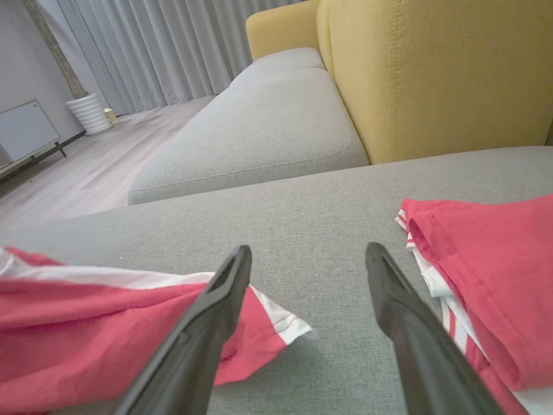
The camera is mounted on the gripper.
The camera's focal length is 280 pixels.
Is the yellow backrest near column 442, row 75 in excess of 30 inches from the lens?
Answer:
No.
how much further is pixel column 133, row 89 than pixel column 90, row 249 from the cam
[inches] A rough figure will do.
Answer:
Something like 134 inches.
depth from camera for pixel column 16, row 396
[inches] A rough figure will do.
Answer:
I'd estimate 7 inches.
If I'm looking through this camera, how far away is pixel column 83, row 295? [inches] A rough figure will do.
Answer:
About 10 inches.
